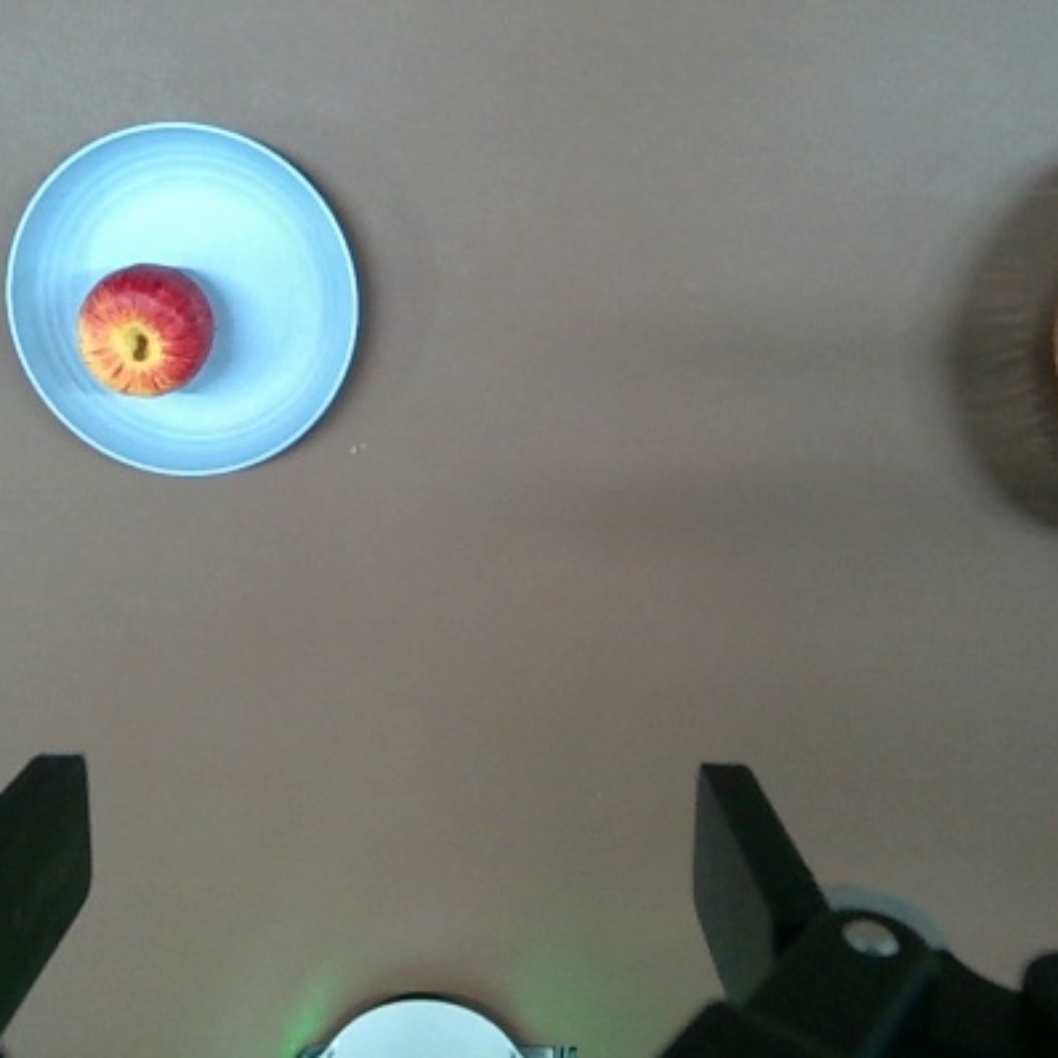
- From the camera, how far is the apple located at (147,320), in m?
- 0.538 metres.
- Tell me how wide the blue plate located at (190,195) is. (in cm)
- 19.8 centimetres.
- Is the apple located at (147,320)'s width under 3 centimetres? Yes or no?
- No.
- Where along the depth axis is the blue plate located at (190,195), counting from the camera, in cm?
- 58.2 centimetres.
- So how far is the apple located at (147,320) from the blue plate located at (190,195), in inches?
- 3.5 inches.
